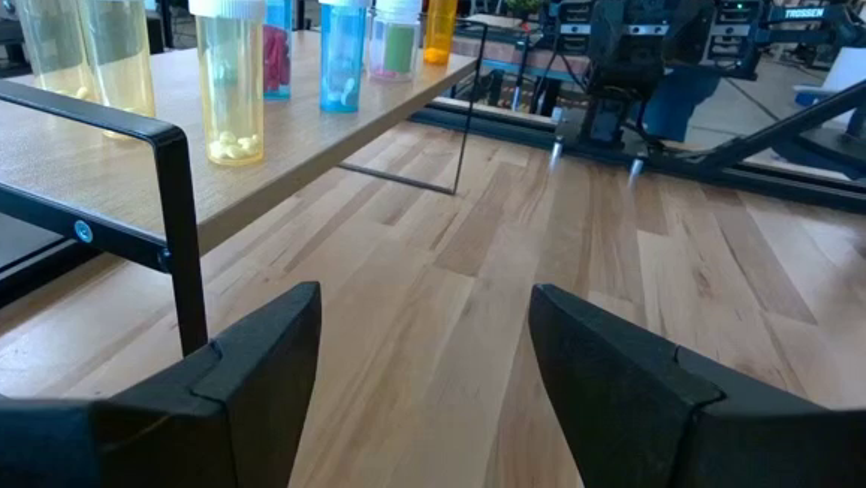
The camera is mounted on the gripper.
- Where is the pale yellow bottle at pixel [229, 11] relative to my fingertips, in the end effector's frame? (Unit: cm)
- Left: 7 cm; up: 7 cm; forward: 8 cm.
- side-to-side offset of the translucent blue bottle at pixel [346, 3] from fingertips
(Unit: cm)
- Left: 3 cm.
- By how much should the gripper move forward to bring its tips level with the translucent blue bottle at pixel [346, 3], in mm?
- Around 173 mm.
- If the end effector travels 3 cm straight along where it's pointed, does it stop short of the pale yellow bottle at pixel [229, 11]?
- Yep.
